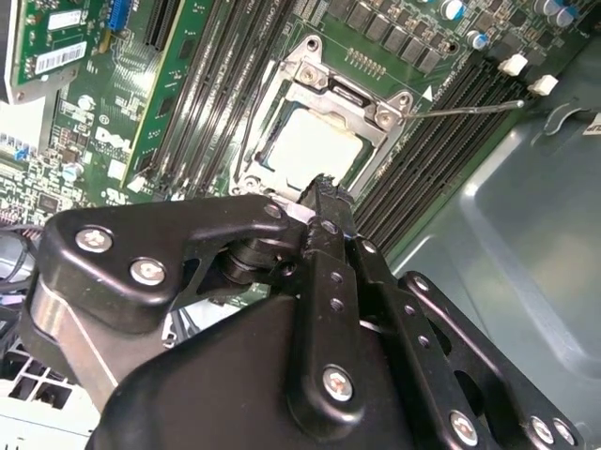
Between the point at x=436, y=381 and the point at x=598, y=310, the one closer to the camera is the point at x=436, y=381.
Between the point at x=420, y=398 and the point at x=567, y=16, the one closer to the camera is the point at x=420, y=398.
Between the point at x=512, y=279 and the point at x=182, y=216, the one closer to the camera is the point at x=182, y=216.
